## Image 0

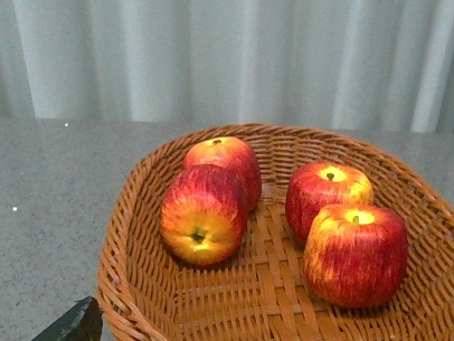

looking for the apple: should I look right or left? Right.
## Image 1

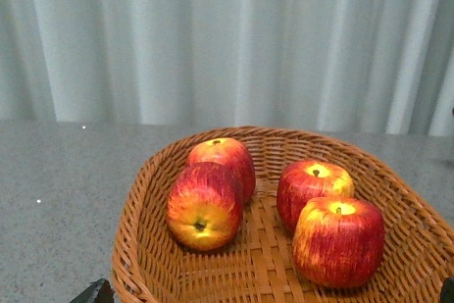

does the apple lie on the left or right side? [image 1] Right.
